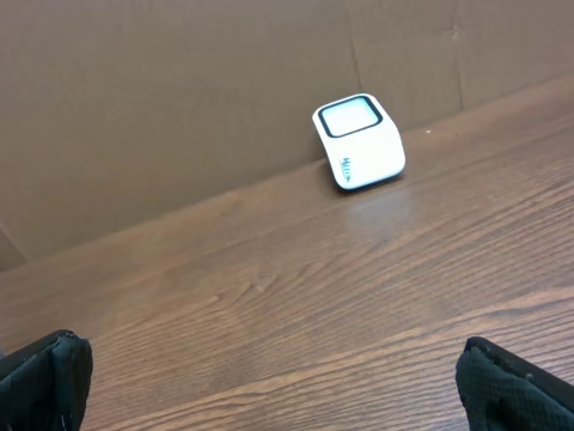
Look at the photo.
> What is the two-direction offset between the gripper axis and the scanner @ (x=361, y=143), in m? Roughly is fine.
Right by 0.11 meters, then down by 0.06 meters.
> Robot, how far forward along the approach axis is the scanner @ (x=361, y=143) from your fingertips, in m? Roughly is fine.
0.39 meters.
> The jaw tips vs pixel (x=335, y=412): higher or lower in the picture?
Higher.
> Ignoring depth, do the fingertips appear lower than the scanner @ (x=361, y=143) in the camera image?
Yes.
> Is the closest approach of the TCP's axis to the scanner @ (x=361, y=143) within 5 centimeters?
No.
